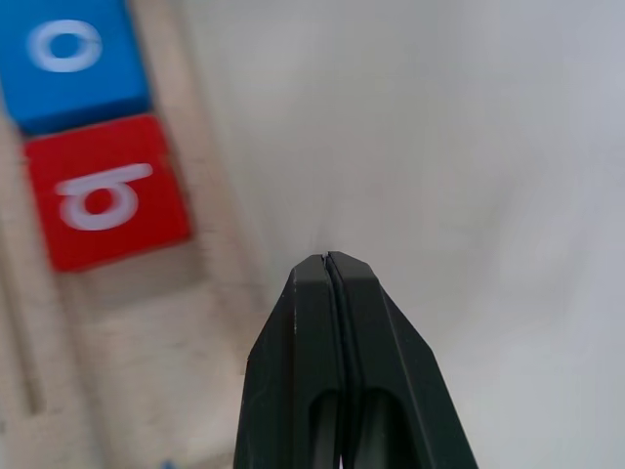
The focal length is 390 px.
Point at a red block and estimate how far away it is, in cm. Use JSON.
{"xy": [107, 194], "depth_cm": 8.8}
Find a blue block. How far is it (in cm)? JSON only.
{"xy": [72, 72], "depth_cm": 8.9}
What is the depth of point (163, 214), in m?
0.089
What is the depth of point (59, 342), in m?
0.088
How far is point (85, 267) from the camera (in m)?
0.087
